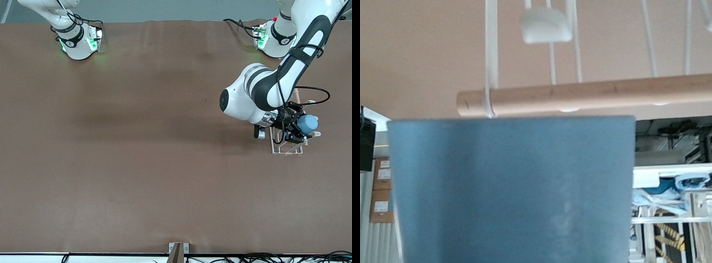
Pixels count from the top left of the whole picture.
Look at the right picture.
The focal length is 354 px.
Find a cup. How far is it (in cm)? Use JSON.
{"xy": [513, 228], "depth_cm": 8.5}
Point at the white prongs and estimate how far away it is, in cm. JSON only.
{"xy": [546, 26], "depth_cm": 13.8}
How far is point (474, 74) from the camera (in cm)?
57.1
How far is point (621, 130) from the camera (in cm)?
9.4
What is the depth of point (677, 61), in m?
0.540
